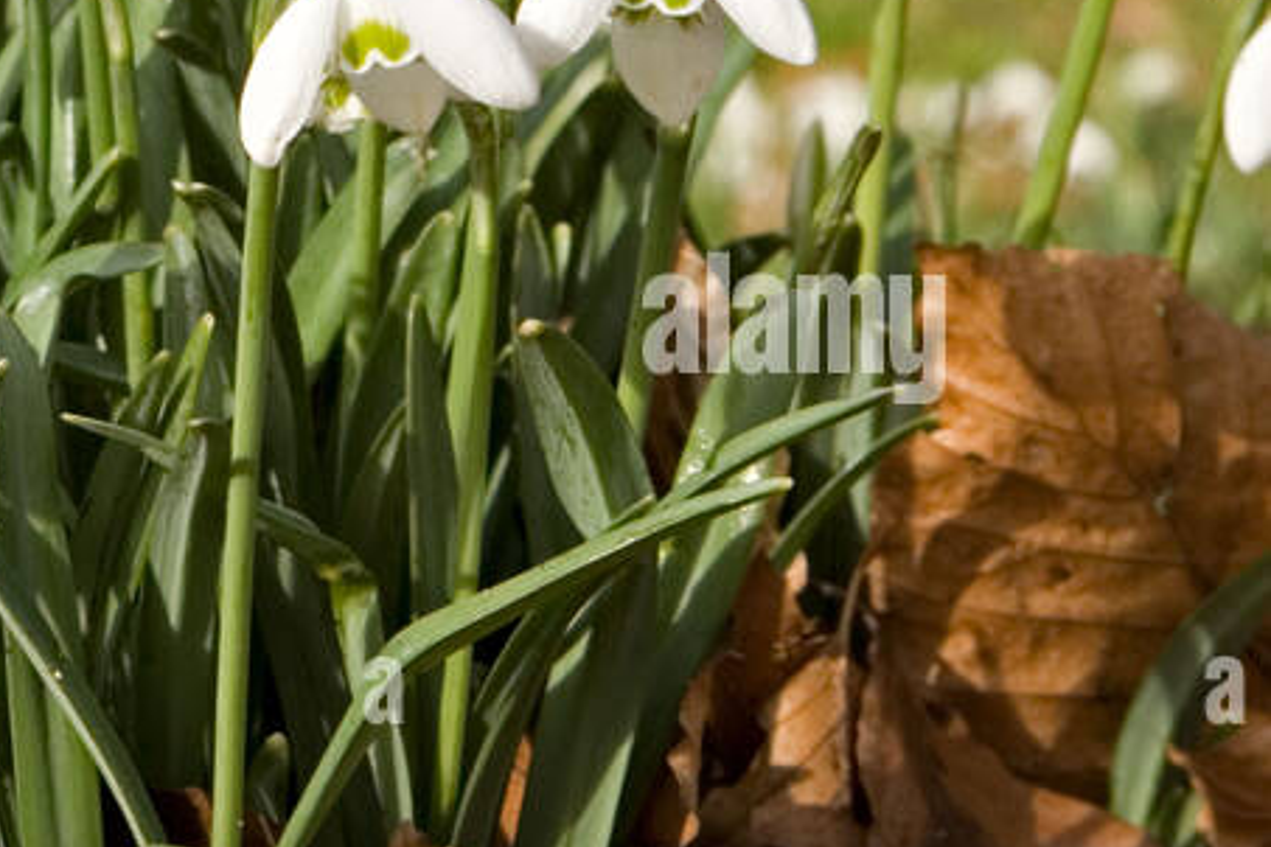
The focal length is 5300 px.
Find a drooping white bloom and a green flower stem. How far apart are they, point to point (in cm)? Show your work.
Drooping white bloom: pixel (380, 49), depth ≈ 49.3 cm
Green flower stem: pixel (242, 539), depth ≈ 51.8 cm
Difference in the image plane ≈ 5.1 cm
Depth difference = 51.8 − 49.3 = 2.5 cm
Distance = √(difference in the image plane² + depth difference²) = √(5.1² + 2.5²) = 5.7 cm
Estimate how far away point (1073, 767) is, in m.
0.599
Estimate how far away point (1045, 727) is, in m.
0.596
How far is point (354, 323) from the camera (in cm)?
56.1
